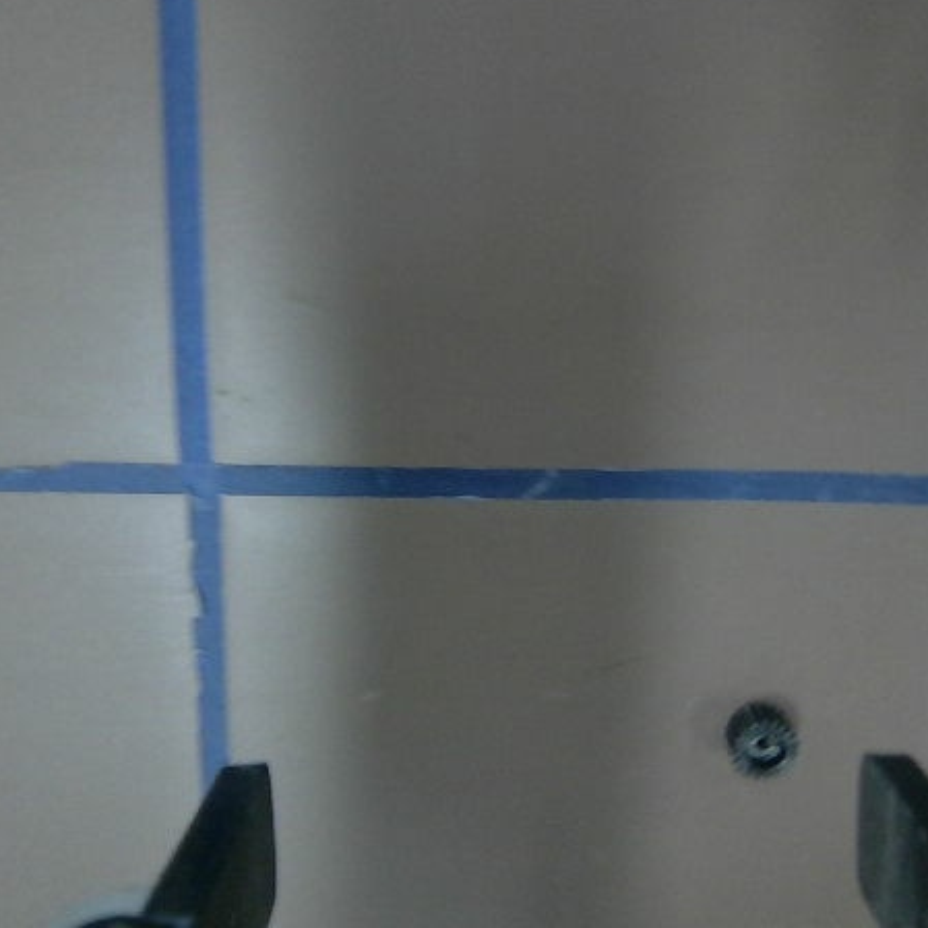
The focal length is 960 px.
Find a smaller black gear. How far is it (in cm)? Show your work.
Pixel: (761, 736)
Endpoints: (730, 748), (792, 730)
Span in pixels = sqrt((792 - 730)**2 + (748 - 730)**2) = 65 px
Actual span ~ 2.1 cm
Distance from the camera = focal length * actual span / span in pixels = 960 * 2.1 / 65 = 31.0 cm
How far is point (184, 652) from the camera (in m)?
0.31
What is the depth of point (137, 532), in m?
0.30
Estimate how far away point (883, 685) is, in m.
0.31
